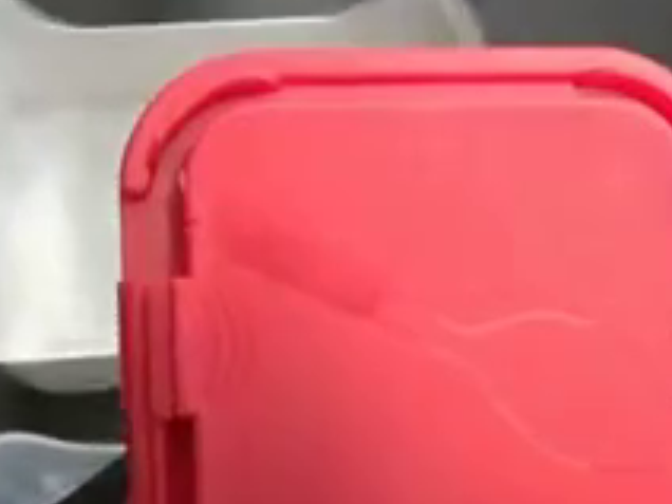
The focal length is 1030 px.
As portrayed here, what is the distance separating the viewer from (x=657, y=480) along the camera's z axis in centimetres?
7.8

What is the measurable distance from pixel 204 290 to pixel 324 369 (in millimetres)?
11

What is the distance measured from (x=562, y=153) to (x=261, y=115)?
24 mm

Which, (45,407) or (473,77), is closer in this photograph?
(473,77)

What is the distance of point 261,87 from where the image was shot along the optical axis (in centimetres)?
8.0

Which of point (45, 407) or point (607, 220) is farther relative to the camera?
point (45, 407)

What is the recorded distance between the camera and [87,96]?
0.44 metres

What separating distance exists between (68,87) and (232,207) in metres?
0.38

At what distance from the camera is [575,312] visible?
0.08 m

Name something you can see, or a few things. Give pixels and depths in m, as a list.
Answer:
- red spice box (442,454): 0.076 m

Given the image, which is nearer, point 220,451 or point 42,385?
point 220,451

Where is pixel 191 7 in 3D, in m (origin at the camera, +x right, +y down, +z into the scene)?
(-0.066, -0.112, 0.476)

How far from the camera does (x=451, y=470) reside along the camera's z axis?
0.249 feet

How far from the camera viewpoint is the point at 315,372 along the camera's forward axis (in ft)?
0.25

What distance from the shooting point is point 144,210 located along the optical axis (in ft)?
0.26

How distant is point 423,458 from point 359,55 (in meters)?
0.03

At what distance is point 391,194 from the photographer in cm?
7.8

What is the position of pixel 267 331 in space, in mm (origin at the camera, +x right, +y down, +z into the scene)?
(-5, 6, 76)
